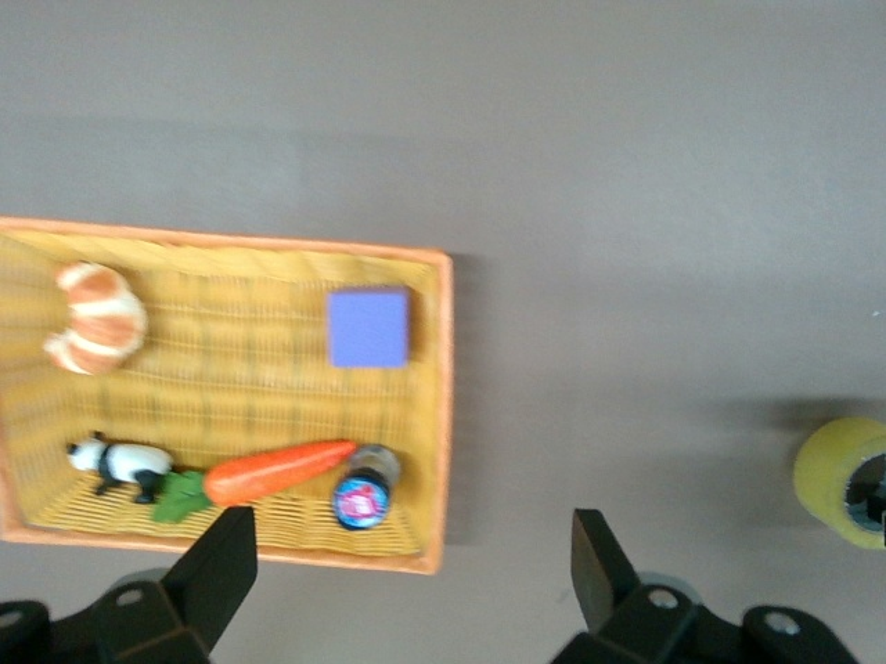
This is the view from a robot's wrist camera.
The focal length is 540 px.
Query: Against the toy panda, is the carrot positioned right or left in this shot?
Result: Right
Query: With the gripper camera view in mind, would the carrot be narrower than 0.08 m?
Result: Yep
Query: To get to the small bottle in this view, which way must the toy panda slide, left or right?
Result: Right
